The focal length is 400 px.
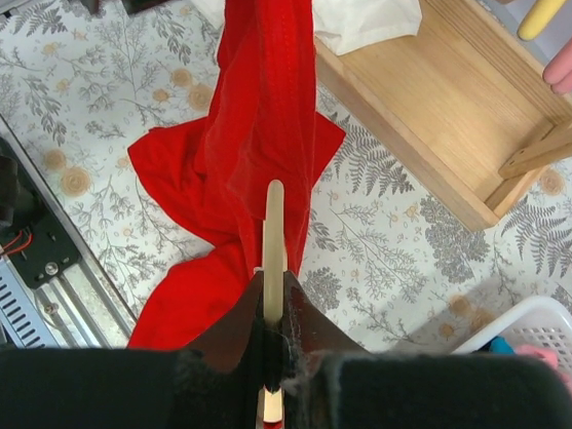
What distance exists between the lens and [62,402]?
0.098 feet

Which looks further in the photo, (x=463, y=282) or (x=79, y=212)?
(x=463, y=282)

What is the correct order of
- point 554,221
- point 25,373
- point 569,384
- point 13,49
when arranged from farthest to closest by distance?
point 554,221, point 13,49, point 569,384, point 25,373

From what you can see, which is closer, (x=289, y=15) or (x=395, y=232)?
(x=289, y=15)

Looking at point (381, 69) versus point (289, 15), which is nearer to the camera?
point (289, 15)

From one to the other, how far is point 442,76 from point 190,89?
0.373 meters

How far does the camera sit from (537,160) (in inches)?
20.27

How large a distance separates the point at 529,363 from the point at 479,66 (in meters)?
0.689

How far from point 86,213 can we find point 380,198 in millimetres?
395

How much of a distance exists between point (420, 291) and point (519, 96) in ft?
1.116

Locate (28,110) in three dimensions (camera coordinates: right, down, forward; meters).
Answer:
(-0.346, -0.140, 0.525)

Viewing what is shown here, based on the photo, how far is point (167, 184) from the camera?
0.513 metres

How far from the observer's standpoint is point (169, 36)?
0.568m

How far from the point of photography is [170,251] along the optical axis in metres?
0.519

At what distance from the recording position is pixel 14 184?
0.408 metres

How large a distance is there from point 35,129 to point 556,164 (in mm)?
750

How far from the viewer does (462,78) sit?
61.2 cm

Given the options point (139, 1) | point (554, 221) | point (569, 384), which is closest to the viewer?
point (139, 1)

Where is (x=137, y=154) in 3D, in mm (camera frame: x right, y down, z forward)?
(-195, -78, 519)

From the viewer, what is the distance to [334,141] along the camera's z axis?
0.566 metres

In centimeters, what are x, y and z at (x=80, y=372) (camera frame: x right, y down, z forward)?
(-1.6, 1.3, 3.1)

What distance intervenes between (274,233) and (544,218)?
608mm

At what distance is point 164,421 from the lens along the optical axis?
0.096ft
